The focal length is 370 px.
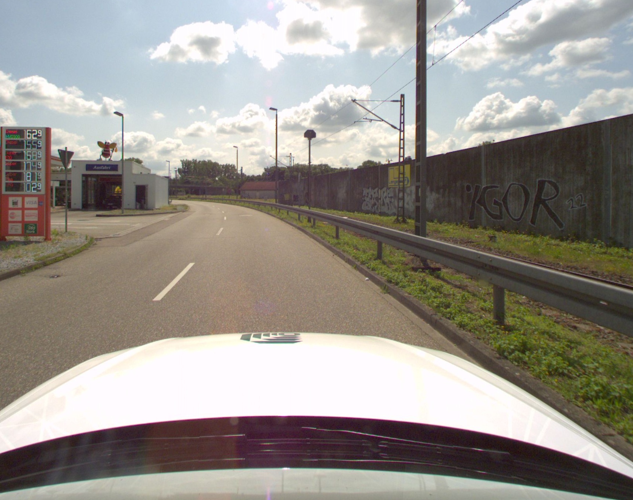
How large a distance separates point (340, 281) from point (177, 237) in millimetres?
8760

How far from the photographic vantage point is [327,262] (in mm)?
8348

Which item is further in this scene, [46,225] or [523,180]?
[523,180]

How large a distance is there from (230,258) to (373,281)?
12.0ft

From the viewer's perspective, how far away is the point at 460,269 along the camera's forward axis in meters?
4.91

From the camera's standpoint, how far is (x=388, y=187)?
28.7m

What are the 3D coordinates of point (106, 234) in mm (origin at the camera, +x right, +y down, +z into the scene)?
(-8685, -554, 14060)

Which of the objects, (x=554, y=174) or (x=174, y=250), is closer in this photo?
(x=174, y=250)

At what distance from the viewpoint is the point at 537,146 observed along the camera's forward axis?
1528cm

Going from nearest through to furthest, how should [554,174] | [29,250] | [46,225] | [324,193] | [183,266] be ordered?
[183,266] < [29,250] < [46,225] < [554,174] < [324,193]

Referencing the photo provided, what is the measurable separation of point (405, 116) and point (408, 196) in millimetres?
6105

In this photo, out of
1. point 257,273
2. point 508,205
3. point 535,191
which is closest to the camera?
point 257,273

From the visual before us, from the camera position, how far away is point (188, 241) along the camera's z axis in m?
12.0

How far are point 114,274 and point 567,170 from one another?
49.6 feet

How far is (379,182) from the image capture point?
3002 cm

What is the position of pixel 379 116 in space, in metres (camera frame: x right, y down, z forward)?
(3.61, -7.82, 21.49)

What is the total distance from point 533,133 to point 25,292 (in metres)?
17.3

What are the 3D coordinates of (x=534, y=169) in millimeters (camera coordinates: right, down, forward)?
(8466, -3243, 15568)

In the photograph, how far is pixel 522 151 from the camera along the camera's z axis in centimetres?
1608

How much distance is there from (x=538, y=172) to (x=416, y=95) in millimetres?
10204

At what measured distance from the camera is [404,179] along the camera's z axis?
881 inches

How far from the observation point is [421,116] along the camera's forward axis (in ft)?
23.9

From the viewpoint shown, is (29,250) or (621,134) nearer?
(29,250)
